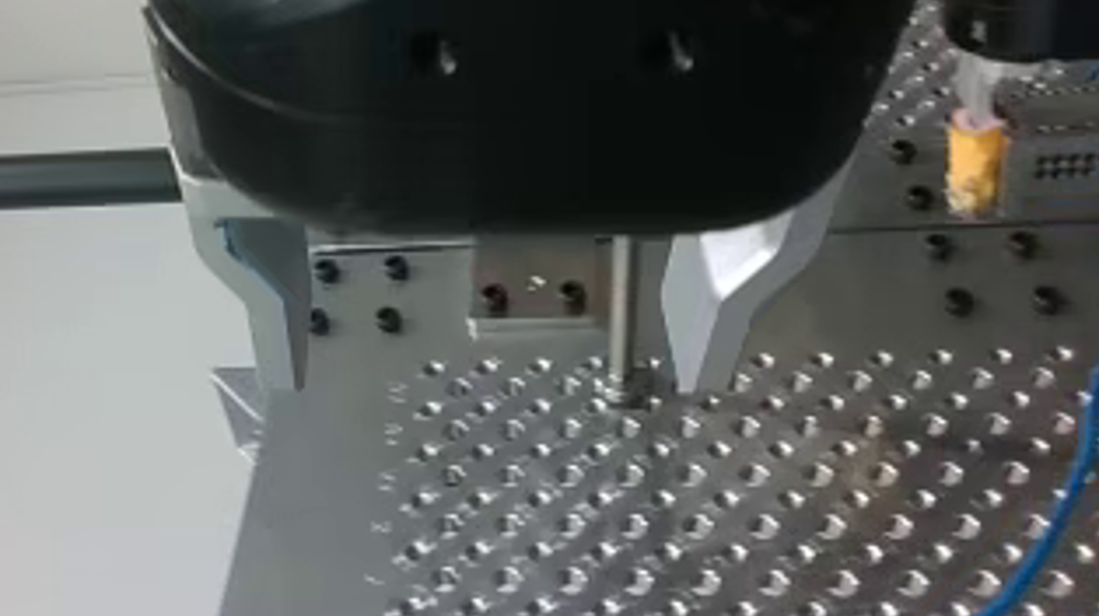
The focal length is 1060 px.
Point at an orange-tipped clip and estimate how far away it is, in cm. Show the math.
Position in the image: (978, 141)
Edges: (978, 127), (978, 215)
Size in the image = 215 − 127 = 88 px
Physical size ≈ 2.8 cm
Depth = focal length × physical size / size in the image = 1060 × 2.8 / 88 = 33.7 cm
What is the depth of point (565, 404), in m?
0.385
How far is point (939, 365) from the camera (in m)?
0.376
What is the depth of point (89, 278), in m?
1.555
